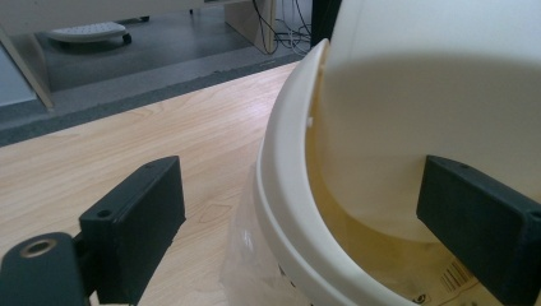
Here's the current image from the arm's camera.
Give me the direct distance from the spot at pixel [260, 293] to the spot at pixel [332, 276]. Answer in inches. 5.8 inches
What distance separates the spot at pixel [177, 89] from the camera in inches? 54.3 inches
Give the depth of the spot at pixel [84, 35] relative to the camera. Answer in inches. 59.1 inches
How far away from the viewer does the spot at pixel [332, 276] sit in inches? 3.1 inches
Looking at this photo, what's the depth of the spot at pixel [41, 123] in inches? 45.4 inches
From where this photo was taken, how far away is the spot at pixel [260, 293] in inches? 8.1 inches
